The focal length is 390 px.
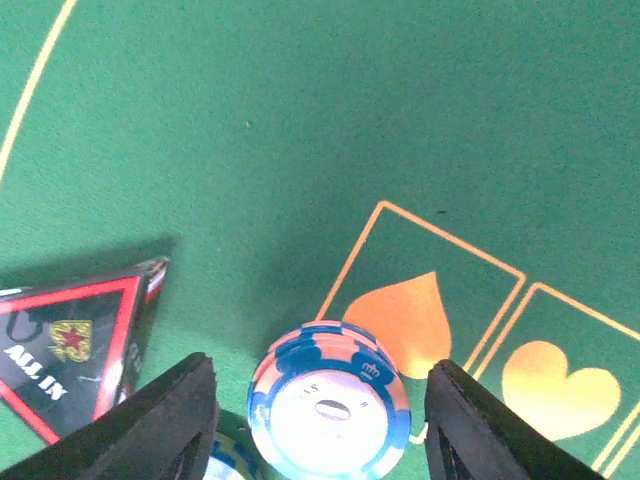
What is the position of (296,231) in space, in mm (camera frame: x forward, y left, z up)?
(102, 6, 2)

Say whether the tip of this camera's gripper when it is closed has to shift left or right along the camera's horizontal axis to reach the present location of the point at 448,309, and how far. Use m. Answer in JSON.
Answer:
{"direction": "right", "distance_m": 0.033}

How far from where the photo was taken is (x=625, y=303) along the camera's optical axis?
9.9cm

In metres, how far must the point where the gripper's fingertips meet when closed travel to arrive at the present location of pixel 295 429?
0.015

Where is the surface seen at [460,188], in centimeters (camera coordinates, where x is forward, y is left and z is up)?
(9.8, -3.5, 1.3)

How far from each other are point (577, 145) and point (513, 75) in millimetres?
23

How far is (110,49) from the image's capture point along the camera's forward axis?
9.9 cm

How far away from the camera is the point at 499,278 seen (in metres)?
0.100

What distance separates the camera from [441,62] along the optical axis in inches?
3.68

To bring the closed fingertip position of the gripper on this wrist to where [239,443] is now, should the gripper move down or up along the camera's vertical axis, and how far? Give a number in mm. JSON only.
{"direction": "down", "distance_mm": 25}

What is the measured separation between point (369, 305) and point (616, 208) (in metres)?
0.066

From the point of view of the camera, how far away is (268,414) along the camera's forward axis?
97mm

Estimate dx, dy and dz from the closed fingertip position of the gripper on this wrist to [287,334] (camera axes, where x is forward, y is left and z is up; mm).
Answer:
(8, 10, 9)

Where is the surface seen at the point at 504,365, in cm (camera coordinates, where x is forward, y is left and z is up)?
(10.4, -4.9, -3.4)

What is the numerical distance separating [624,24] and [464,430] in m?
0.096

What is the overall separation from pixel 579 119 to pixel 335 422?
9.4cm

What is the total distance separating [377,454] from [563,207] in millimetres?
77

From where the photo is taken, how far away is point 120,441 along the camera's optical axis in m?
0.054

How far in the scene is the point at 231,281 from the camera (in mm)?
106

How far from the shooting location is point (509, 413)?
6.4 cm

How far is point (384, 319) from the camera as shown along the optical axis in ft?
0.342

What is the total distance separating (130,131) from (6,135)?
35 mm
